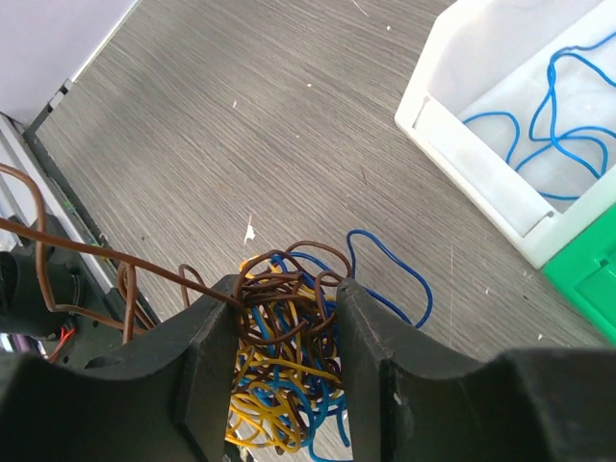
- What is the true 3D distance from point column 411, row 292 to point column 462, row 407? Give it in m.
- 0.216 meters
- What's the camera's distance to point column 57, row 181? Give it in m.
- 0.432 meters
- Distance of point column 462, row 407 from the lens? Give it in m.
- 0.045 meters
- Which is the far one, point column 300, row 249 or point column 513, row 27?
- point column 300, row 249
